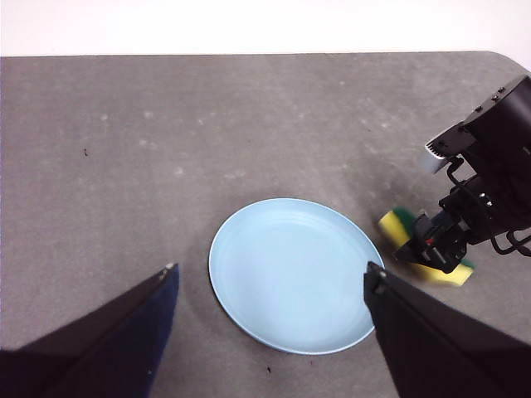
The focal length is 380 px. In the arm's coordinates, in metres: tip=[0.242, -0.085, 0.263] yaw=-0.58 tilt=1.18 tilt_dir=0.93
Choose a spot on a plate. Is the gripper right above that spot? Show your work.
Plate: pixel (290, 274)
Going straight down, the gripper lands: below the image
Gap right in the image ≈ 0.059 m
Gap up in the image ≈ 0.178 m
Image right, in the arm's axes = (cos(yaw), sin(yaw)) = (cos(-0.58), sin(-0.58)) = (0.836, -0.548)
Image up, in the arm's axes = (-sin(yaw), cos(yaw)) = (0.548, 0.836)
Move = gap right · image right + gap up · image up = 0.059 · (0.836, -0.548) + 0.178 · (0.548, 0.836) = (0.147, 0.116) m
Target = tip + move = (0.242, -0.085) + (0.147, 0.116) = (0.389, 0.031) m
Distance to move = √(0.147² + 0.116²) = 0.187 m
Lined up (within 0.02 m)? 0.187 ≥ 0.02, so no
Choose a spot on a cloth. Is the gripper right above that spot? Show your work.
Cloth: pixel (397, 226)
Going straight down, the gripper lands: below the image
Gap right in the image ≈ 0.190 m
Gap up in the image ≈ 0.239 m
Image right, in the arm's axes = (cos(yaw), sin(yaw)) = (cos(-0.58), sin(-0.58)) = (0.836, -0.548)
Image up, in the arm's axes = (-sin(yaw), cos(yaw)) = (0.548, 0.836)
Move = gap right · image right + gap up · image up = 0.190 · (0.836, -0.548) + 0.239 · (0.548, 0.836) = (0.290, 0.096) m
Target = tip + move = (0.242, -0.085) + (0.290, 0.096) = (0.532, 0.011) m
Distance to move = √(0.290² + 0.096²) = 0.305 m
Lined up (within 0.02 m)? 0.305 ≥ 0.02, so no
